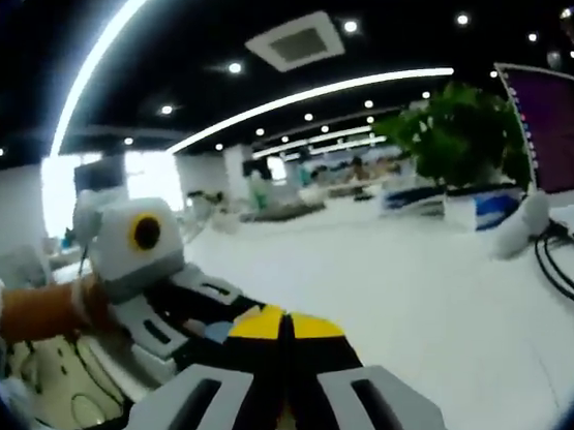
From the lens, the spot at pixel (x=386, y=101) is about 4774 mm away.
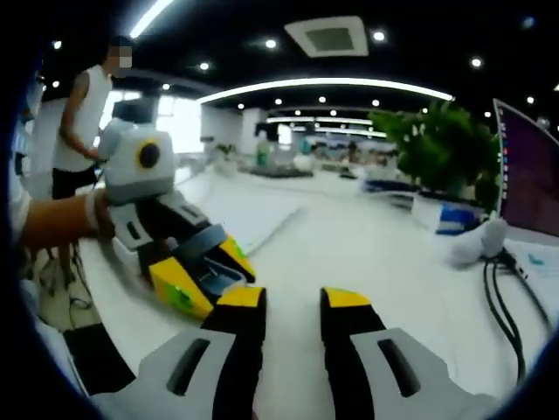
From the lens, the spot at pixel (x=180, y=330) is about 81 mm away.
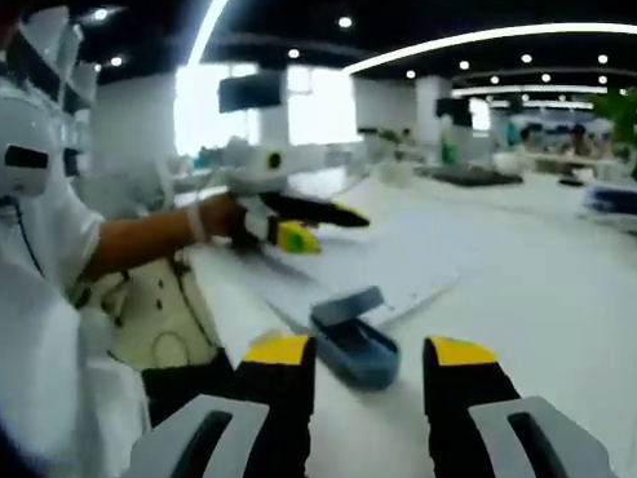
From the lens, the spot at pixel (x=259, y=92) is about 2109 mm away.
